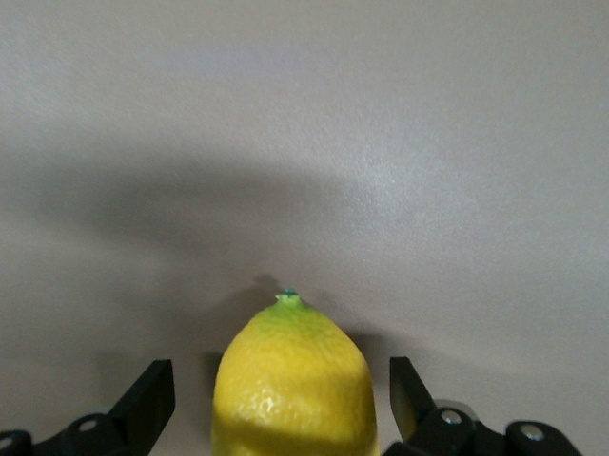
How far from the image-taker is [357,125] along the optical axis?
0.151m

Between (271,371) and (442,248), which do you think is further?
(442,248)

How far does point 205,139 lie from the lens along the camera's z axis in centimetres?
14.9

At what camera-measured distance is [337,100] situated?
0.149 metres

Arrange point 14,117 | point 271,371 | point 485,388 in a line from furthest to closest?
point 485,388
point 14,117
point 271,371

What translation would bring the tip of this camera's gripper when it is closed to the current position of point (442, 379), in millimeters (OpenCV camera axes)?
(72, 8, 1)

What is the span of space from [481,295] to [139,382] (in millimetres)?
141

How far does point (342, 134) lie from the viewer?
151mm

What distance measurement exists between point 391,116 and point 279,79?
0.157ft

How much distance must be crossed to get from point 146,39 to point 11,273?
0.112 m

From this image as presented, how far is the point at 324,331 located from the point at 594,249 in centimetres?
12.8

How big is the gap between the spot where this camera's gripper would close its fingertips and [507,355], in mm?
101

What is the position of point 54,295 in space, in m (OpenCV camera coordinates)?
(-0.107, 0.028, 0.155)

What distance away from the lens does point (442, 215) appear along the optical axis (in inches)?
6.15

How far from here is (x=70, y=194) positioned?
0.150 metres

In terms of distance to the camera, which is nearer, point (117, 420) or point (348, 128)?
point (117, 420)

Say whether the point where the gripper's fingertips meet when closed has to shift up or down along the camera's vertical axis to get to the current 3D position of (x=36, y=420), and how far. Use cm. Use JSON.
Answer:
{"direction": "down", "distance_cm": 2.5}

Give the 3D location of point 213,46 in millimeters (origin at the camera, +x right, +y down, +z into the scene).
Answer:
(-37, -73, 145)

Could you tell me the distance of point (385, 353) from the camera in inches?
6.41

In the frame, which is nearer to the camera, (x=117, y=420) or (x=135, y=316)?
(x=117, y=420)

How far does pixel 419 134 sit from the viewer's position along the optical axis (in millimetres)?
152

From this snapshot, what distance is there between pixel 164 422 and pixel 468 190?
0.501ft

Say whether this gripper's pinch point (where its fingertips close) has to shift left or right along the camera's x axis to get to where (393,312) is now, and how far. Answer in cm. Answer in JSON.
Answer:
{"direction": "right", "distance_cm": 4.9}

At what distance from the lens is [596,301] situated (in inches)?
6.42

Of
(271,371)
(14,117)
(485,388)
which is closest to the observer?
(271,371)

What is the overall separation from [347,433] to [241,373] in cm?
3.7

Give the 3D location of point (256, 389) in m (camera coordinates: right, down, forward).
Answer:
(-0.015, 0.048, 0.109)
